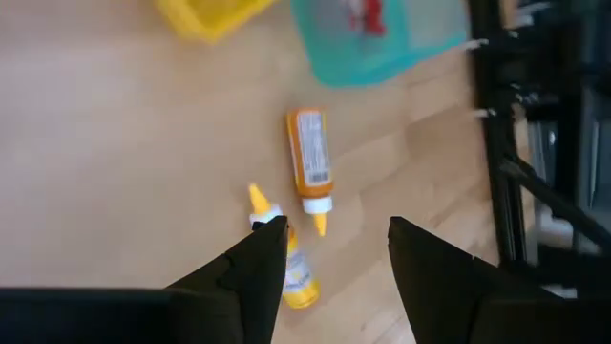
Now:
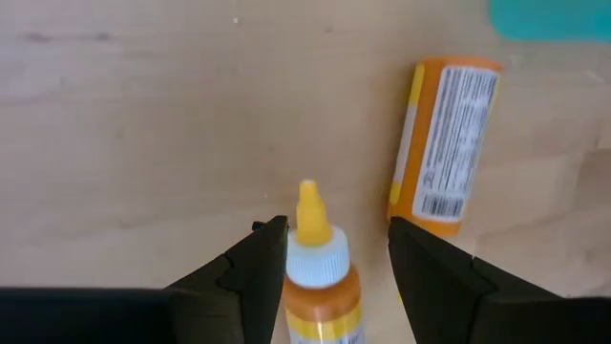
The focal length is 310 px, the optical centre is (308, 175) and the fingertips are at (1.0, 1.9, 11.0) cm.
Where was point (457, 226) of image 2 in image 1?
[331, 185]
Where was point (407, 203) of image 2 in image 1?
[302, 181]
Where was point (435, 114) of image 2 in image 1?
[300, 136]
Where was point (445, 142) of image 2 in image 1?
[308, 148]
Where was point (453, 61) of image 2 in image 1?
[300, 111]
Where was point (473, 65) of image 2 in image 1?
[309, 110]
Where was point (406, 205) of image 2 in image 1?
[302, 182]
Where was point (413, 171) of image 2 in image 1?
[300, 165]
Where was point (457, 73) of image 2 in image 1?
[303, 115]
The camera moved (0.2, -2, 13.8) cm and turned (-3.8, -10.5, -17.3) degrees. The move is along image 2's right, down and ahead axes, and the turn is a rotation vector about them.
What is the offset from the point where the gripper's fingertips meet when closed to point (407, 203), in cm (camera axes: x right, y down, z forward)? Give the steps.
Same point in image 1: (302, 181)
Lens distortion: small
Without the rotation = (302, 181) rotated by (3.8, 10.5, 17.3) degrees = (360, 167)
Shift in x = 360 - 407 = -47 px
Pixels from centre = 360 - 308 = 52 px
Depth = (focal length × move right - pixels from centre × move ahead) / shift = (310 × 0.2 - 52 × 13.8) / (-47) = (62 - 717.6) / (-47) = -655.6 / (-47) = 13.9 cm
Right of the camera = (x - centre x) × depth / focal length = (407 - 308) × 13.9 / 310 = 4.4 cm
Down from the camera = (y - centre y) × depth / focal length = (203 - 175) × 13.9 / 310 = 1.3 cm
Offset = (right, down, depth) - fingertips = (4.4, 1.3, 13.9) - (1.0, 1.9, 11.0) = (3.4, -0.6, 2.9) cm
If I closed now, would that point be between the fingertips? no
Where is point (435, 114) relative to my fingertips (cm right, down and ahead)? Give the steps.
Same point in image 1: (300, 136)
Lens distortion: small
Without the rotation = (300, 136) rotated by (3.8, 10.5, 17.3) degrees = (372, 122)
Shift in x = 372 - 435 = -63 px
Pixels from centre = 372 - 308 = 64 px
Depth = (focal length × move right - pixels from centre × move ahead) / shift = (310 × 0.2 - 64 × 13.8) / (-63) = (62 - 883.2) / (-63) = -821.2 / (-63) = 13.0 cm
Right of the camera = (x - centre x) × depth / focal length = (435 - 308) × 13.0 / 310 = 5.3 cm
Down from the camera = (y - centre y) × depth / focal length = (114 - 175) × 13.0 / 310 = -2.6 cm
Offset = (right, down, depth) - fingertips = (5.3, -2.6, 13.0) - (1.0, 1.9, 11.0) = (4.3, -4.5, 2.0) cm
If I closed now, would that point be between the fingertips? no
